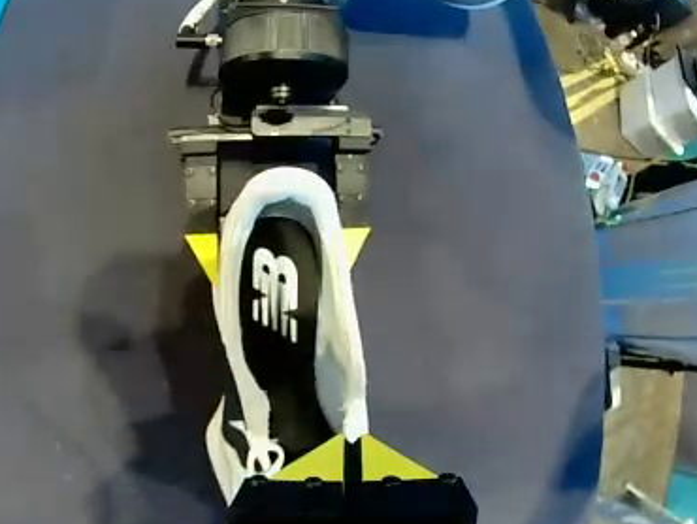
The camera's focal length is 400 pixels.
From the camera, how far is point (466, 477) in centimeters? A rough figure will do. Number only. 31
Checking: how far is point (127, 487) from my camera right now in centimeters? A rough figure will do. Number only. 24
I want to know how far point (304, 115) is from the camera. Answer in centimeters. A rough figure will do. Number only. 23
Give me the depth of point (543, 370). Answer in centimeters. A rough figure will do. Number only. 35
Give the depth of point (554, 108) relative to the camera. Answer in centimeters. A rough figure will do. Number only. 40
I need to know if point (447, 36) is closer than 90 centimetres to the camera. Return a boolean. True
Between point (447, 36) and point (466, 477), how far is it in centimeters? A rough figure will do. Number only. 44
